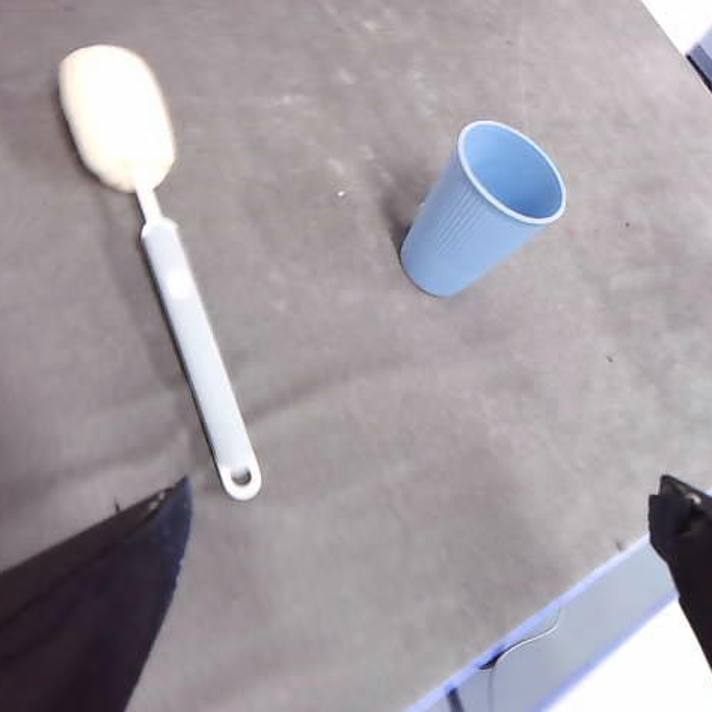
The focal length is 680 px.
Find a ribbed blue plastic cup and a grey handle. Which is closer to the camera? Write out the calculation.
Ribbed blue plastic cup: at (468, 233), depth: about 42.8 cm
Grey handle: at (237, 463), depth: about 35.6 cm
Comparison: 35.6 < 42.8
Closer to the camera: grey handle
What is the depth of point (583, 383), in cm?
53.0
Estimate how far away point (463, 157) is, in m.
0.401
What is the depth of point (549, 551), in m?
0.435
